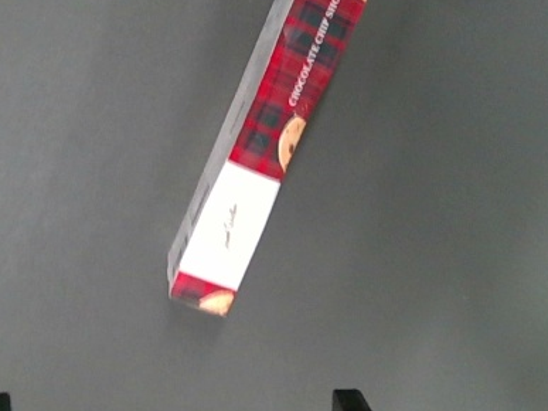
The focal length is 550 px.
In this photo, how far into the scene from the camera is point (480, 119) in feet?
1.583

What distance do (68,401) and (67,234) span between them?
15.0cm

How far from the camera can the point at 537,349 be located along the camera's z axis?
546 mm

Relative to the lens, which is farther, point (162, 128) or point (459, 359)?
point (459, 359)

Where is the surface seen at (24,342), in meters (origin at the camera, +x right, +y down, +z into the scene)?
(-0.209, 0.115, 0.437)

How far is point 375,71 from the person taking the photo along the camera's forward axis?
453mm

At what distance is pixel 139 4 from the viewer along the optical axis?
400 mm

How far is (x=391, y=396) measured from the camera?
52.4 centimetres

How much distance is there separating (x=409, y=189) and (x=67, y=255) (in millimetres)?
292

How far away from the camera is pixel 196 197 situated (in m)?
0.419

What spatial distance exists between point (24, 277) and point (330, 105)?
28.5 cm

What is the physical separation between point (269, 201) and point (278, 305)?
0.157 metres

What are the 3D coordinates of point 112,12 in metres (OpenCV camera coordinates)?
(-0.120, -0.143, 0.397)

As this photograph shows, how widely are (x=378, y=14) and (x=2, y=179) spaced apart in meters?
0.321

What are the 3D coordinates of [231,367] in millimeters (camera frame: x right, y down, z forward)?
(-38, 143, 482)

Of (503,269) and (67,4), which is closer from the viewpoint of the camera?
(67,4)

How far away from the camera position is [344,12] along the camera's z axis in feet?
1.077

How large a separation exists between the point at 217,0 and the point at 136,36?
6.6 centimetres

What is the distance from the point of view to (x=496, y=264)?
51.6 centimetres

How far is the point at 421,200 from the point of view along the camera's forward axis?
48.8 centimetres
